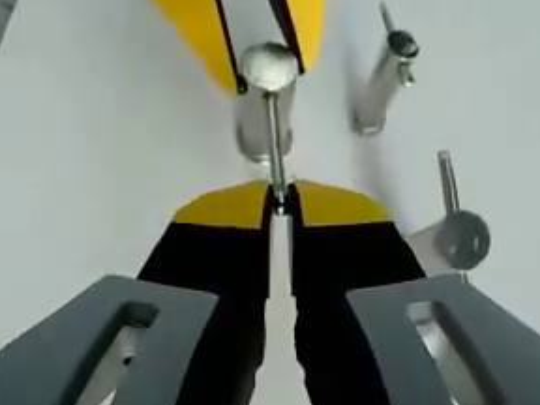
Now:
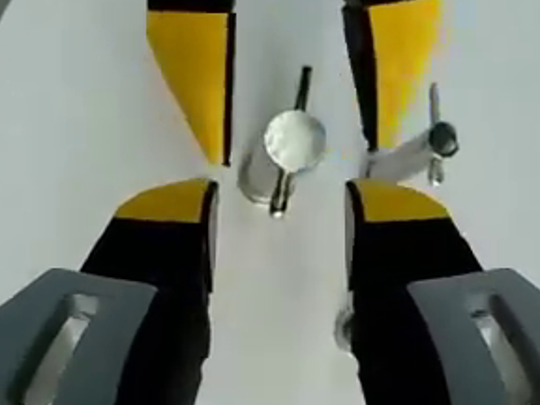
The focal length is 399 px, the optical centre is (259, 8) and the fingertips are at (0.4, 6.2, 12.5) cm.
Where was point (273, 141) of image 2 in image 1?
[251, 70]
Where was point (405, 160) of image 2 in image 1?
[383, 75]
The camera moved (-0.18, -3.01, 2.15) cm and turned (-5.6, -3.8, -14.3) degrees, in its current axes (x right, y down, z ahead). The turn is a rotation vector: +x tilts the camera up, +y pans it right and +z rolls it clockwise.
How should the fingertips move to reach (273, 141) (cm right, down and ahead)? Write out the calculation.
Same point in image 1: (251, 70)
Lens distortion: small
With the camera's turn undone = (251, 70) rotated by (5.6, 3.8, 14.3) degrees = (267, 30)
Disparity in y = 30 - 141 = -111 px
Pixels from centre = 30 - 8 = 22 px
Depth = (focal length · move down - pixels from centre · move ahead) / disparity = (399 · (-3.01) - 22 · 2.15) / (-111) = (-1200.99 - 47.3) / (-111) = -1248.29 / (-111) = 11.2 cm
Right of the camera = (x - centre x) · depth / focal length = (273 - 259) · 11.2 / 399 = 0.4 cm
Down from the camera = (y - centre y) · depth / focal length = (141 - 8) · 11.2 / 399 = 3.7 cm
From the fingertips = (right, down, depth) - fingertips = (0.4, 3.7, 11.2) - (0.4, 6.2, 12.5) = (0.0, -2.5, -1.3) cm
Between the fingers? no
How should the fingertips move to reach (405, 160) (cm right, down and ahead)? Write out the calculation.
Same point in image 1: (383, 75)
Lens distortion: too large to triangulate
Depth by eye ≈ 13.1 cm
Right of the camera ≈ 5.3 cm
Down from the camera ≈ 5.6 cm
From the fingertips = (right, down, depth) - fingertips = (5.3, 5.6, 13.1) - (0.4, 6.2, 12.5) = (4.9, -0.6, 0.6) cm
Between the fingers? maybe
